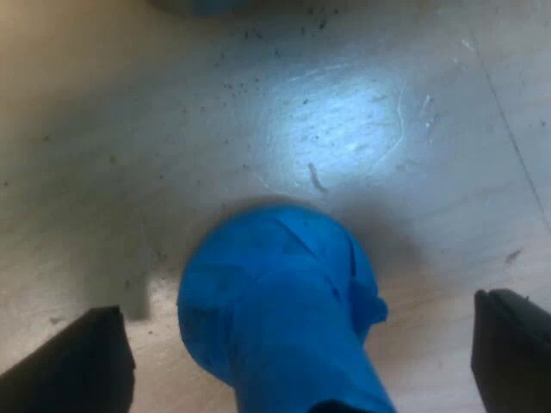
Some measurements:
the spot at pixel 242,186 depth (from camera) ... 0.132 m.
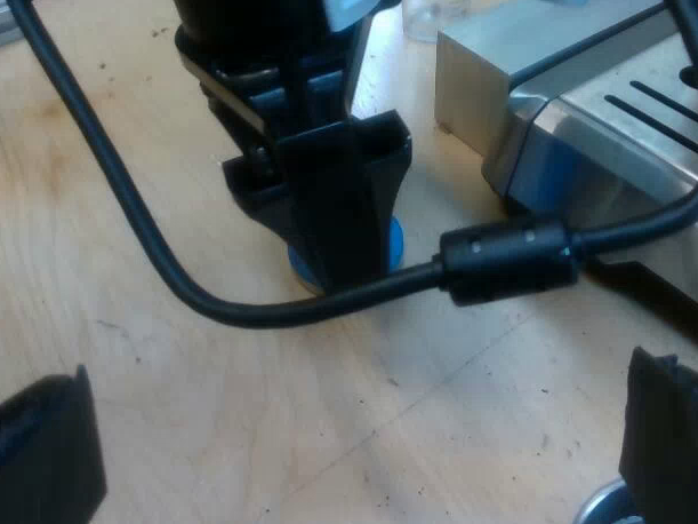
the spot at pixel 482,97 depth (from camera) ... 0.331 m.
